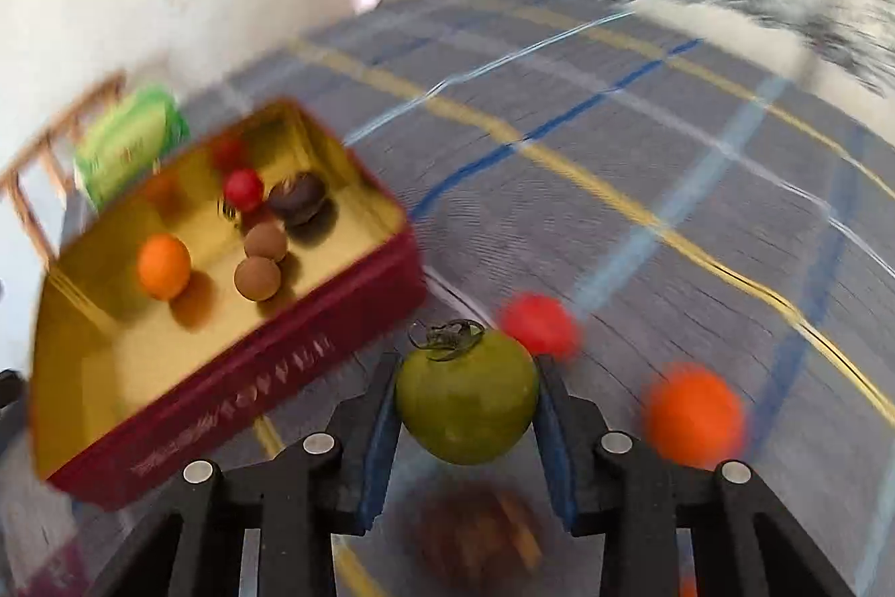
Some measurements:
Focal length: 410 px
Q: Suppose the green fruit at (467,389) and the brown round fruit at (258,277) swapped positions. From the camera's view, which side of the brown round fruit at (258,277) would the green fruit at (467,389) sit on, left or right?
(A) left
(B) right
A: A
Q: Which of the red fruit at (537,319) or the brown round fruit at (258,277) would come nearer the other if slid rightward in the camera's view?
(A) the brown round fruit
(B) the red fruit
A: A
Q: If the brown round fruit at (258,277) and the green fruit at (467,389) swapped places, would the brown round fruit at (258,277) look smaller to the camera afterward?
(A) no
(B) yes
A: A
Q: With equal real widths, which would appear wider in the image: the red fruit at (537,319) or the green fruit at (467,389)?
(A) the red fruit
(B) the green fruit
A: B
